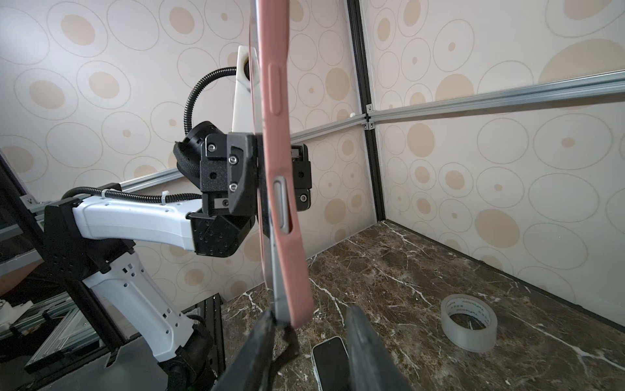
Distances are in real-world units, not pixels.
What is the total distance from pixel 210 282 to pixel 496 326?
789 mm

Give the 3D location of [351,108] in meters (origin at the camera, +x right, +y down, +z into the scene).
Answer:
(0.151, -0.315, 0.858)

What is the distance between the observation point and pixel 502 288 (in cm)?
53.9

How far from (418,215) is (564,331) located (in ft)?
1.47

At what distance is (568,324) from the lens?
0.44 metres

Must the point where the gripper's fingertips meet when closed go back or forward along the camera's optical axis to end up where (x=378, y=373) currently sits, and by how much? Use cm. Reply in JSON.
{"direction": "back", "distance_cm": 3.4}

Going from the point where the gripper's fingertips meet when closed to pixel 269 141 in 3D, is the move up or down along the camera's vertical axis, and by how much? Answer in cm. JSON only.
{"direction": "up", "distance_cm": 6.9}

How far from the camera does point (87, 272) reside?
0.31 metres

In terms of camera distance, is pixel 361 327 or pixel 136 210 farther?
pixel 136 210

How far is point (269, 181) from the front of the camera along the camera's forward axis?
8.4cm

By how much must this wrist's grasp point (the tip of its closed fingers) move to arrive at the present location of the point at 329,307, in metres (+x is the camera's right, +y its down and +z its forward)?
(0.048, 0.245, 0.514)

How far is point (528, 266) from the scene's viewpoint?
55.3 cm

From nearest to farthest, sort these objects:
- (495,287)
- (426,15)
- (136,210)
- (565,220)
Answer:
(136,210)
(565,220)
(495,287)
(426,15)

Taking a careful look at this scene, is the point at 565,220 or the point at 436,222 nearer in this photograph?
the point at 565,220

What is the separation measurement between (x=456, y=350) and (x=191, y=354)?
0.52m

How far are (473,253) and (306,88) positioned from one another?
0.74 m

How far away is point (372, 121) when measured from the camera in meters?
0.86

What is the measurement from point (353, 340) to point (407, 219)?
89.5cm

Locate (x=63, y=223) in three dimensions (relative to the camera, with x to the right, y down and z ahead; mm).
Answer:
(-332, 37, 291)

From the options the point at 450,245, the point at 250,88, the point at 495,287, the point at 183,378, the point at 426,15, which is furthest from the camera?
the point at 450,245

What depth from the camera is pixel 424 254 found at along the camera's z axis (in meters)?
0.71

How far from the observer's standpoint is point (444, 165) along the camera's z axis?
2.207ft

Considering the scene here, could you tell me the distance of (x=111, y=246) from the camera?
0.34 m

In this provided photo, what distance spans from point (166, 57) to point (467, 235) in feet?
3.25

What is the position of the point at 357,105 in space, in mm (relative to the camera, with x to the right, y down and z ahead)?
(178, -327, 868)

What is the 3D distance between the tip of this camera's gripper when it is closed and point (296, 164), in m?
0.15
